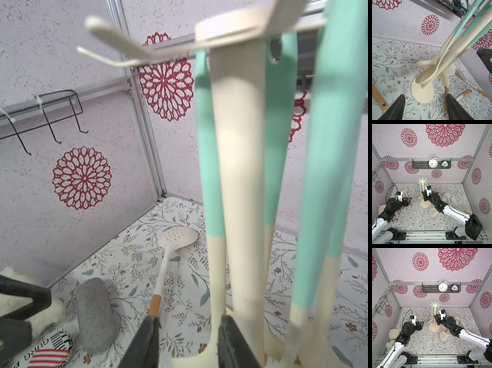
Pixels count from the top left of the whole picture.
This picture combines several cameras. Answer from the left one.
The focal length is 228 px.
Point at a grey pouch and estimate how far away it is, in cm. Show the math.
Position in the image: (95, 318)
Endpoints: (89, 279), (103, 351)
Size in pixels = sqrt((103 - 89)^2 + (351 - 279)^2) = 73 px
Actual size ≈ 15.2 cm
Distance from the camera = focal length * actual size / size in pixels = 228 * 15.2 / 73 = 47.5 cm
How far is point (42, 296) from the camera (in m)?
0.21
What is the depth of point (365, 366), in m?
0.33
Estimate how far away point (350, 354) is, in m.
0.34
